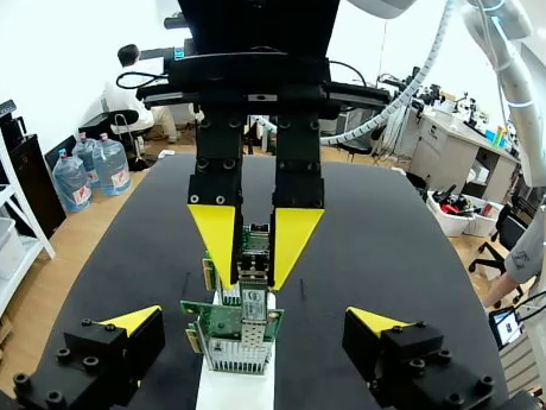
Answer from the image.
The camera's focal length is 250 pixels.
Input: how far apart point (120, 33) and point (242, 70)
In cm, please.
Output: roughly 325.4 cm
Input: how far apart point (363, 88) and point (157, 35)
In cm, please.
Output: roughly 332.2 cm
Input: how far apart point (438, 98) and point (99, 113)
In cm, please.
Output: roughly 331.5 cm
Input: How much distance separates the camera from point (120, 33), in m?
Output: roughly 2.020 m
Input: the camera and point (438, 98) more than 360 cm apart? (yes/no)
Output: no
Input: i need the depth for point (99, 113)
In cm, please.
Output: roughly 208.4 cm
